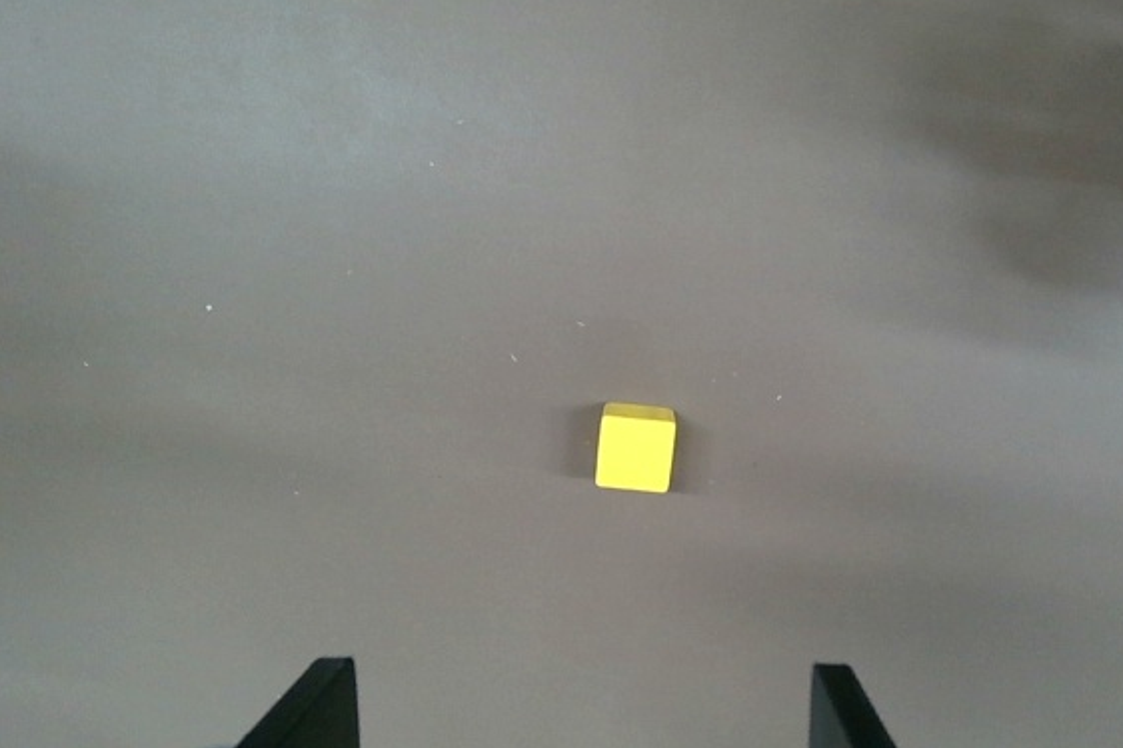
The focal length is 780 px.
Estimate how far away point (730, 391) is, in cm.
56.2
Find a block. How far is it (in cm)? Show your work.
Pixel: (638, 451)
Edge pixels: (596, 444), (674, 451)
Size in the image = √((674 - 596)² + (451 - 444)²) = 78 px
True size ≈ 5.2 cm
Distance = focal length · true size / size in the image = 780 · 5.2 / 78 = 52.0 cm
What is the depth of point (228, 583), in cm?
59.3
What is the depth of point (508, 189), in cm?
53.6
